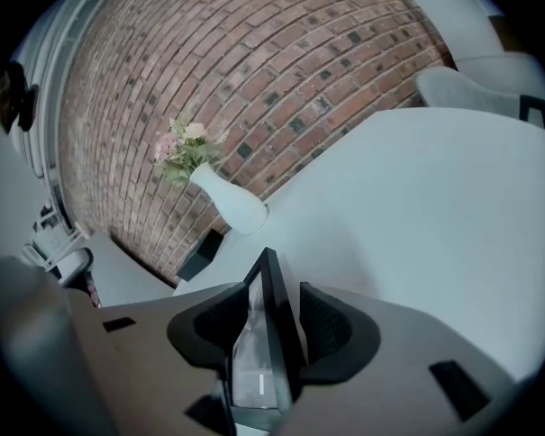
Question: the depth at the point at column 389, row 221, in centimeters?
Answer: 12.1 cm

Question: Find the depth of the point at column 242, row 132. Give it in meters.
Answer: 0.395 m

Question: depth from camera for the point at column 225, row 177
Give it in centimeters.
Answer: 48.0 cm

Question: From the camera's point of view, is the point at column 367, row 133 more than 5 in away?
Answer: yes

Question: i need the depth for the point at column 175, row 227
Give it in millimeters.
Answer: 638 mm

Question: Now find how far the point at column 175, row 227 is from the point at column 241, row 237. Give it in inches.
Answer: 18.8 in

